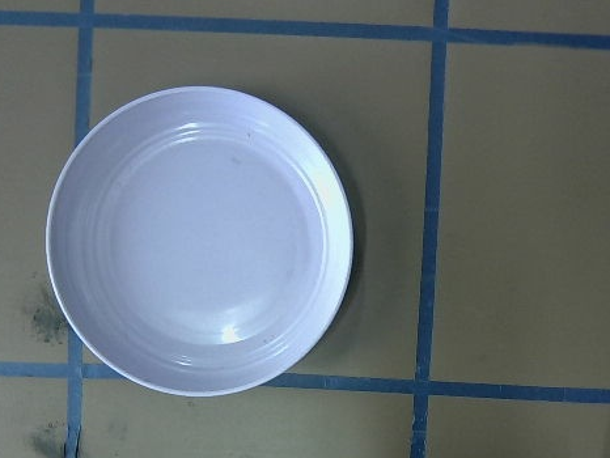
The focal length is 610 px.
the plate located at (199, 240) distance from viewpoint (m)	0.408
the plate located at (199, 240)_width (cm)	19.7
